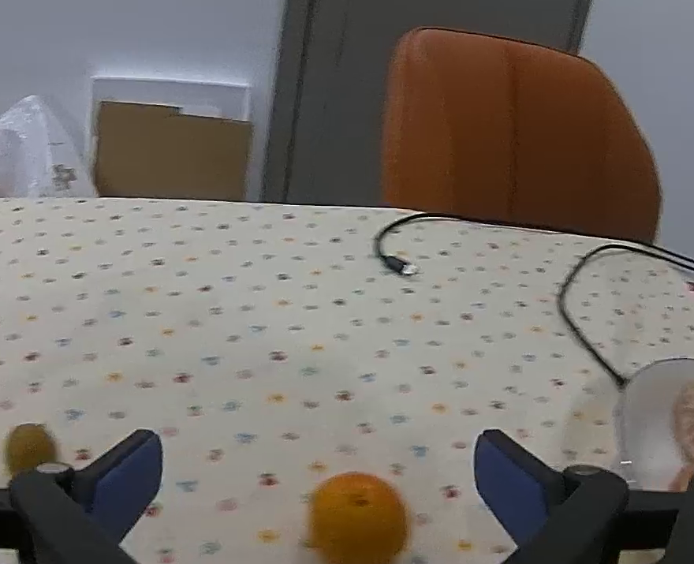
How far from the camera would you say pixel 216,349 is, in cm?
approx. 33.0 centimeters
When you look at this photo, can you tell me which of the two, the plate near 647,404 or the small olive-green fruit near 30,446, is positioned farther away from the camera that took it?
the plate
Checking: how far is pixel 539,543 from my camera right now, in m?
approx. 0.074 meters
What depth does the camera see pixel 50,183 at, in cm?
approx. 134.0 centimeters
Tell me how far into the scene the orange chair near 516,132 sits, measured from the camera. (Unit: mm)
approx. 698 millimeters
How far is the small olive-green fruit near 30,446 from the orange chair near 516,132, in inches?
approx. 25.3 inches
